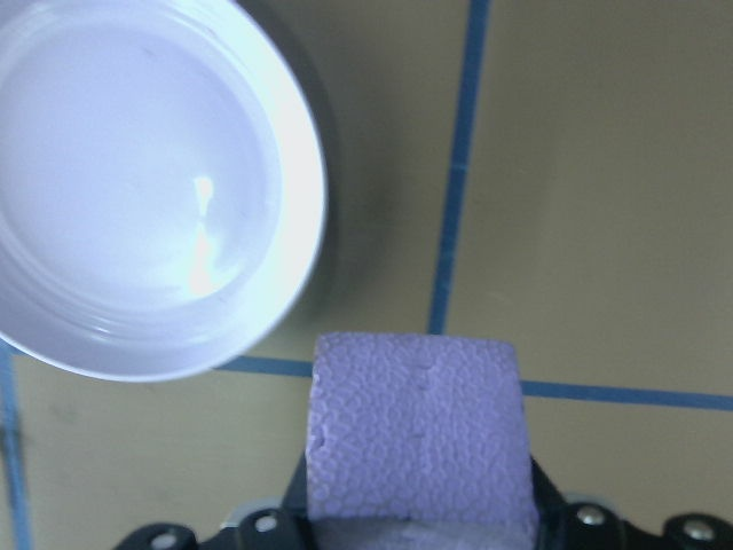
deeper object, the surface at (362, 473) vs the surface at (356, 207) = surface at (356, 207)
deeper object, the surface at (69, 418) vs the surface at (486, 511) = surface at (69, 418)
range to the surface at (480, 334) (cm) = 30
